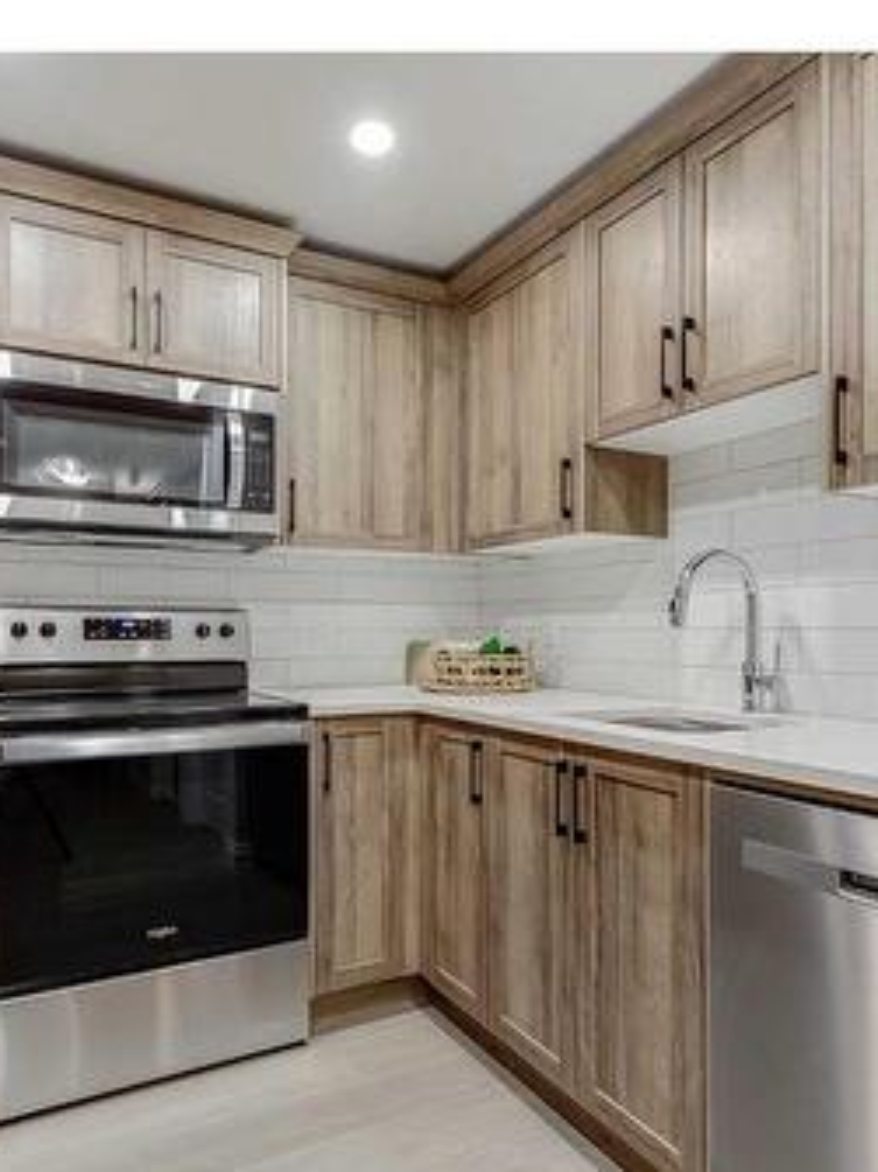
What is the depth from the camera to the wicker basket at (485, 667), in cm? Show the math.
Opposite edges: (424, 669), (533, 675)
Physical span across the line of sight ≈ 34.6 cm
Apparent span = sqrt((533 - 424)^2 + (675 - 669)^2) = 109 px
Focal length ≈ 830 px
Depth = focal length * physical span / apparent span = 830 * 34.6 / 109 = 263.5 cm
